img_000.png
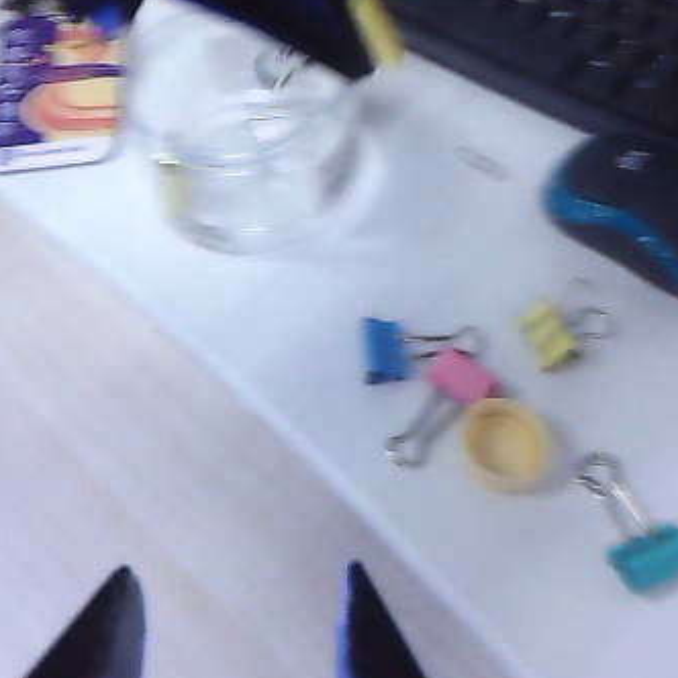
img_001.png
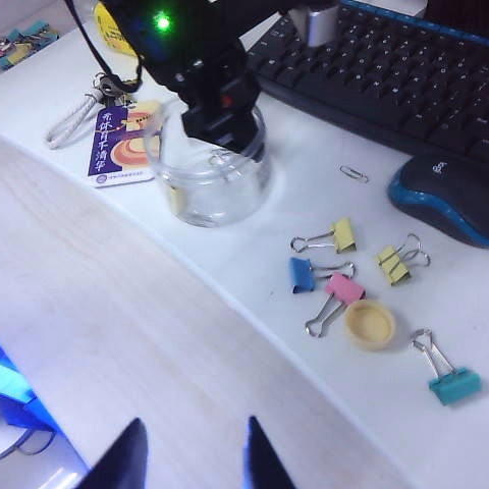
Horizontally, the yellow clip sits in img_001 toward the right.
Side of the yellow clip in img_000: right.
